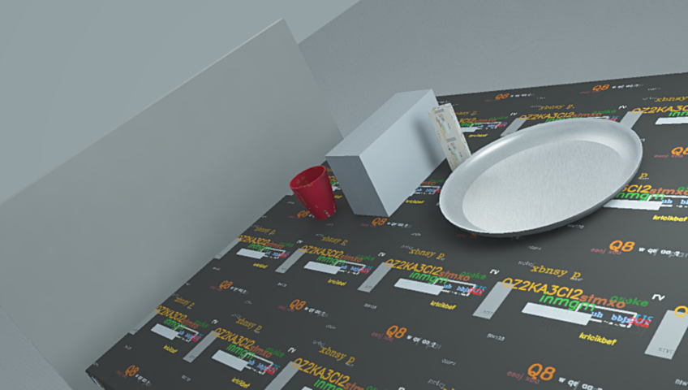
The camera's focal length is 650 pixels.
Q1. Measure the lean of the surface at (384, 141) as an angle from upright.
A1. 0 deg.

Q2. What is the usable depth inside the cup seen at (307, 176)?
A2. 2.7 inches.

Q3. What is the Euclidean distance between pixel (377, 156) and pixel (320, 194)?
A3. 5.3 inches.

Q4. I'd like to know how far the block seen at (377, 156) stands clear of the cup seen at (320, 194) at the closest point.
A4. 1.4 inches.

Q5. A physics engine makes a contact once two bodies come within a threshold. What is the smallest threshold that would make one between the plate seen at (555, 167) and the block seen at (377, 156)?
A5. 3.1 inches.

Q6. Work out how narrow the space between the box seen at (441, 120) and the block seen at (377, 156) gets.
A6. 1.6 inches.

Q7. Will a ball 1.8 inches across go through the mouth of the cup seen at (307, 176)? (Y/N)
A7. Y.

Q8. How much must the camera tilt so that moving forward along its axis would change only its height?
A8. 66 deg.

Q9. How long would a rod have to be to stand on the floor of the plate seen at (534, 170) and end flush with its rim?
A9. 0.8 inches.

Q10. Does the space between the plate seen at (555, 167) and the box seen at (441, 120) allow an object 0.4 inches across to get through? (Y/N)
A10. N.

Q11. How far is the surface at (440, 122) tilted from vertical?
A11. 0 deg.

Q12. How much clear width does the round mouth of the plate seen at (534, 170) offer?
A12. 10.5 inches.

